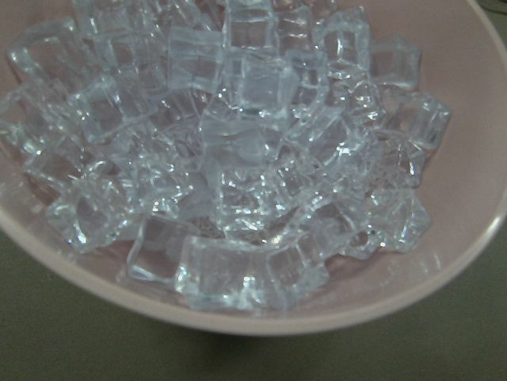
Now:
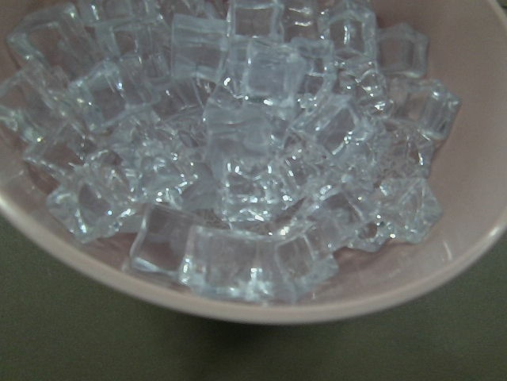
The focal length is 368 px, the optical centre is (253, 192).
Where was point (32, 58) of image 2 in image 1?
[31, 71]
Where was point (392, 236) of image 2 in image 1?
[382, 244]
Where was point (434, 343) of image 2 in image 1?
[425, 347]
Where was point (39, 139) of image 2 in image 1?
[38, 152]
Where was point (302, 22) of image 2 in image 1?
[296, 34]
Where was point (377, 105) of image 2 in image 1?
[370, 115]
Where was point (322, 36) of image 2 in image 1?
[316, 46]
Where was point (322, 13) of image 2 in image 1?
[317, 23]
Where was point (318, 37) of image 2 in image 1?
[313, 48]
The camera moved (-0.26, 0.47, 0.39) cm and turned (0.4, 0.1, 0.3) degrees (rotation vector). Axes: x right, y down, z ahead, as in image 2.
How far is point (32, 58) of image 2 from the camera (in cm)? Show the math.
Same point in image 1: (31, 71)
Lens distortion: small
With the camera's turn undone = (31, 71) rotated by (-0.4, -0.1, -0.3) degrees = (30, 75)
Parallax in y = 75 - 58 = 17 px
Pixels from centre = 75 - 192 = -117 px
Depth = (focal length × move down - pixels from centre × move ahead) / parallax = (368 × 0.47 - (-117) × 0.39) / 17 = (172.96 - (-45.63)) / 17 = 218.59 / 17 = 12.9 cm
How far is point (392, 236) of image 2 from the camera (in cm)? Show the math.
Same point in image 1: (382, 244)
Lens distortion: small
With the camera's turn undone = (382, 244) rotated by (-0.4, -0.1, -0.3) degrees = (382, 246)
Parallax in x = 382 - 392 = -10 px
Pixels from centre = 382 - 253 = 129 px
Depth = (focal length × move right - pixels from centre × move ahead) / parallax = (368 × (-0.26) - 129 × 0.39) / (-10) = (-95.68 - 50.31) / (-10) = -145.99 / (-10) = 14.6 cm
